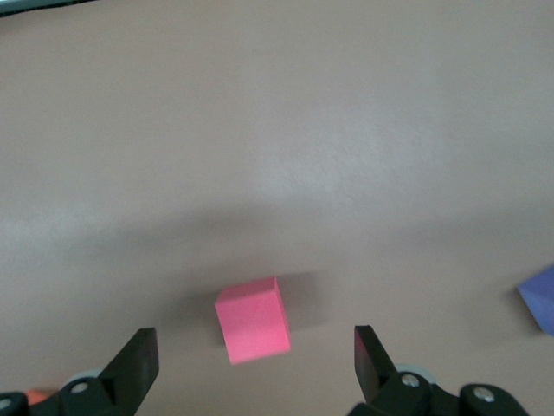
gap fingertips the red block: 15.7 centimeters
